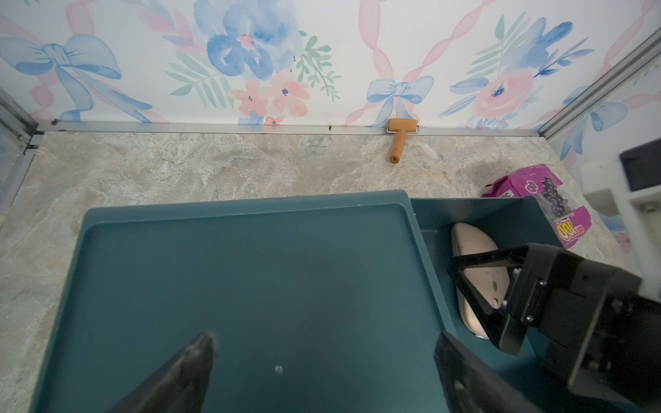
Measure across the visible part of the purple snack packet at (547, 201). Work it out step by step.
Actual size ≈ 17.6 cm
Opposite edges: (506, 176), (589, 227)
Apparent size = sqrt((589 - 506)^2 + (227 - 176)^2) = 97 px
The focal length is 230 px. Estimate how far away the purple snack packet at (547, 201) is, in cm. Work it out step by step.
Distance = focal length * actual size / apparent size = 230 * 17.6 / 97 = 41.7 cm
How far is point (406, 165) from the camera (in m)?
0.490
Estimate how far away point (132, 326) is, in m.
0.112
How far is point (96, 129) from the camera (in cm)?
40.3
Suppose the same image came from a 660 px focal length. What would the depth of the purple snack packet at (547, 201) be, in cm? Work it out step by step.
Distance = focal length * actual size / apparent size = 660 * 17.6 / 97 = 119.8 cm
